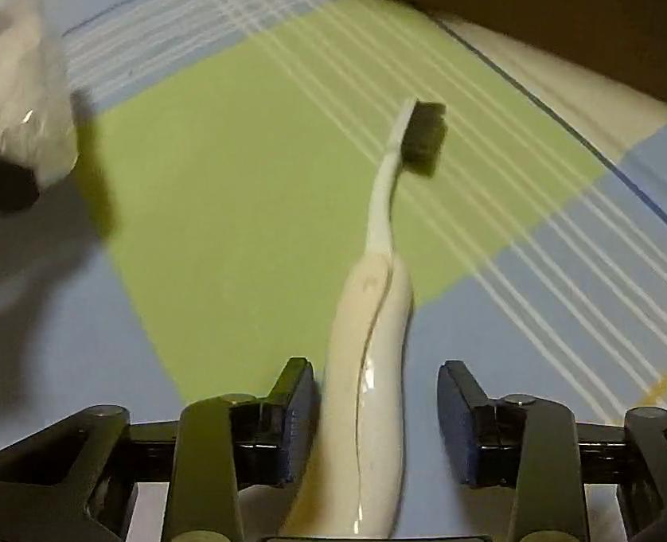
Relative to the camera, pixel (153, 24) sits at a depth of 25.8 cm.
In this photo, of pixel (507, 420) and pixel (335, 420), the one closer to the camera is pixel (507, 420).
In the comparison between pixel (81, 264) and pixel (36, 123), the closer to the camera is pixel (36, 123).
